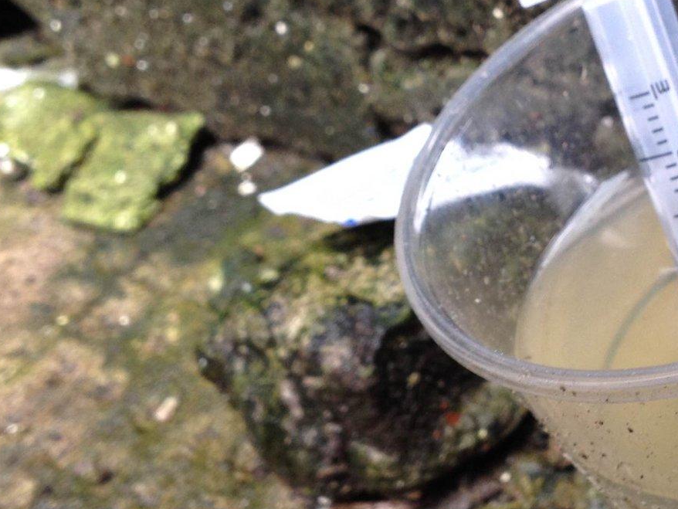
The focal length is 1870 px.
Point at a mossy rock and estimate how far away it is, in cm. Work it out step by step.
Position in the image: (349, 378)
Edges: (235, 301), (472, 456)
Size in the image = √((472 - 235)² + (456 - 301)²) = 283 px
Physical size ≈ 4.6 cm
Distance = focal length · physical size / size in the image = 1870 · 4.6 / 283 = 30.4 cm
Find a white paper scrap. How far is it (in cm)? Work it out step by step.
Position in the image: (354, 184)
Edges: (276, 213), (431, 132)
Size in the image = √((431 - 276)² + (213 - 132)²) = 175 px
Physical size ≈ 2.8 cm
Distance = focal length · physical size / size in the image = 1870 · 2.8 / 175 = 29.9 cm
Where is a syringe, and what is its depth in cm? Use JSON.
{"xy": [657, 91], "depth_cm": 23.1}
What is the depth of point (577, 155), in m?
0.256
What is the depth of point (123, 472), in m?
0.323
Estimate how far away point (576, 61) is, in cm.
25.1
